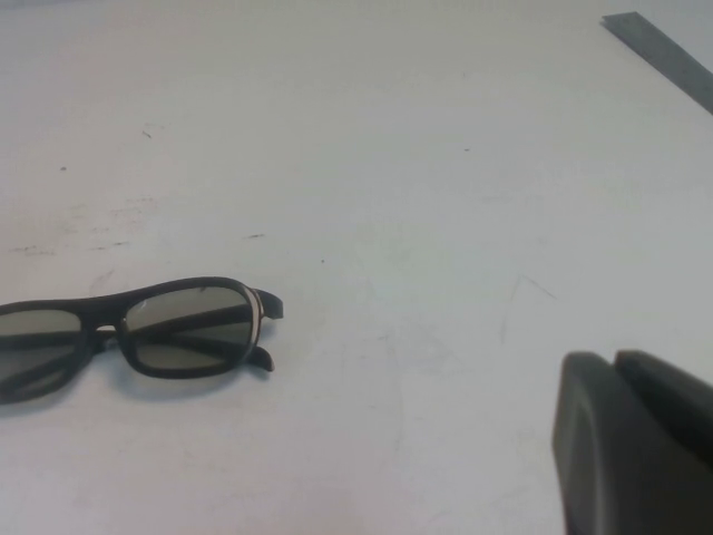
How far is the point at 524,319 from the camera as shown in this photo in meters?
0.329

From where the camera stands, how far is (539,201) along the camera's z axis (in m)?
0.394

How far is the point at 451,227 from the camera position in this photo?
38.4cm

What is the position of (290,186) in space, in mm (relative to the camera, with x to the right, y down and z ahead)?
(-41, -60, 427)

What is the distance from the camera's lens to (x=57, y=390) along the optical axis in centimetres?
32.0

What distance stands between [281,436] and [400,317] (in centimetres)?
8.6

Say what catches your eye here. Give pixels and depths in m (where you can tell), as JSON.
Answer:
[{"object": "grey strip", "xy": [658, 49], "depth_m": 0.513}, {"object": "glasses", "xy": [146, 332]}]

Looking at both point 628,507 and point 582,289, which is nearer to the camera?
point 628,507

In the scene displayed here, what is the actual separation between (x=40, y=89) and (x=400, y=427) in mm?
441

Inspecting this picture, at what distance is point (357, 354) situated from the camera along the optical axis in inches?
12.68

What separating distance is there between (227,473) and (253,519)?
2.5 centimetres

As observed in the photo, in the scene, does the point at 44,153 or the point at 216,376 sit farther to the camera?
the point at 44,153

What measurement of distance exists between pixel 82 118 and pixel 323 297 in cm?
28.1

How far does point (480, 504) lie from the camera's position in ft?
0.854

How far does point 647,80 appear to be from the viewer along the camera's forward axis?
1.572 ft

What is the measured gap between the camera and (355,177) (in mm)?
428

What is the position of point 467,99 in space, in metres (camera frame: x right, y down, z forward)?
(0.081, -0.130, 0.485)

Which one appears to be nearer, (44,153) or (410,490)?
(410,490)
